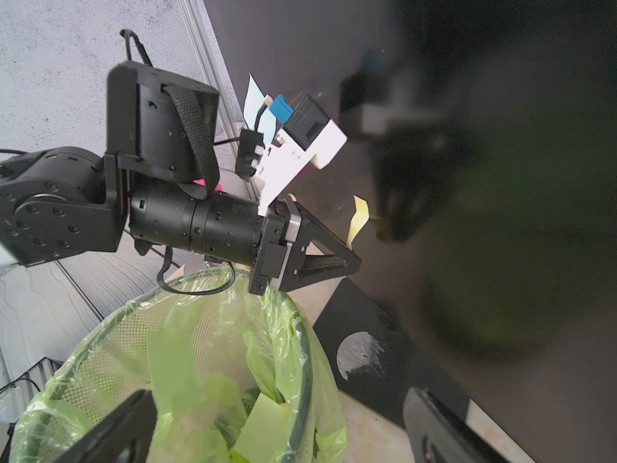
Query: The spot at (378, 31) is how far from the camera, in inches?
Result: 5.9
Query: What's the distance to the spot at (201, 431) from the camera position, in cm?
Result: 29.6
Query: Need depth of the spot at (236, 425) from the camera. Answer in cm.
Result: 33.4
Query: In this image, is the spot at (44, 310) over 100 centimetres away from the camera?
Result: no
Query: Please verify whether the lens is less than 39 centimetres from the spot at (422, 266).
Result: yes
